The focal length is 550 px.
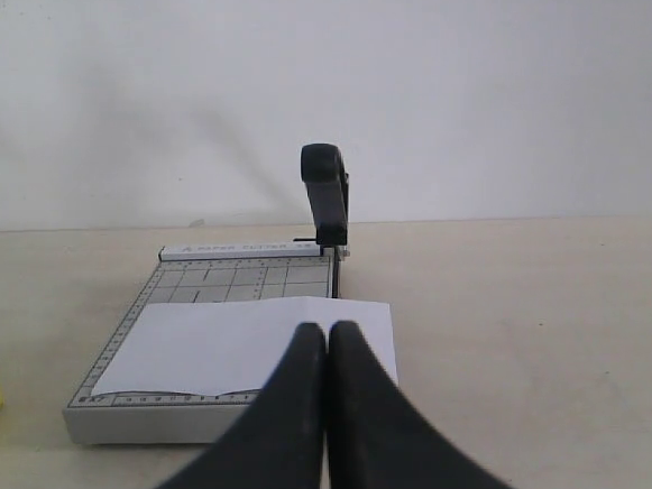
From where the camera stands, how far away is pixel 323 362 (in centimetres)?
10.0

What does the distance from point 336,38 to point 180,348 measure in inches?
14.32

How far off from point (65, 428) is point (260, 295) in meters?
0.18

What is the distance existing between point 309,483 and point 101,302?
55.6cm

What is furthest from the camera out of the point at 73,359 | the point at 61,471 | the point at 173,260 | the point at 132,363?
the point at 173,260

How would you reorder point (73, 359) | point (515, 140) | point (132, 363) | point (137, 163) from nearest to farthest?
1. point (132, 363)
2. point (73, 359)
3. point (515, 140)
4. point (137, 163)

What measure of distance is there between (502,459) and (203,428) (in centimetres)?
19.8

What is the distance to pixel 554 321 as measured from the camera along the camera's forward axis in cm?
49.9

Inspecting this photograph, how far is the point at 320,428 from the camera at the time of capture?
87 millimetres

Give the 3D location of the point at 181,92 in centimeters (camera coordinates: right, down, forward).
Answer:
(-16.8, -17.7, 63.7)

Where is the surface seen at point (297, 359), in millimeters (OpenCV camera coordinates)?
(-5, 20, 100)

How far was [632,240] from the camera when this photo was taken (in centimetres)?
62.1

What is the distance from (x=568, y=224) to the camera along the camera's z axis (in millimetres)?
663

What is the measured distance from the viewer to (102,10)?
1.960 ft

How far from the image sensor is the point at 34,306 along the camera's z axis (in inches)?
22.61

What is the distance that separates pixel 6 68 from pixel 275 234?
367 millimetres

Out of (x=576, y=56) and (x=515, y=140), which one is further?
(x=515, y=140)

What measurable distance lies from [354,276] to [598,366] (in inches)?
9.40

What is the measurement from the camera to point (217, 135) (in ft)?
2.17

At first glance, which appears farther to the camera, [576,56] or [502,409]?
[576,56]

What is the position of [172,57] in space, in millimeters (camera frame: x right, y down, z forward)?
(-174, -211, 617)

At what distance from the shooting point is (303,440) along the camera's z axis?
0.250ft

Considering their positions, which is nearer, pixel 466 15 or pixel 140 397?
pixel 140 397
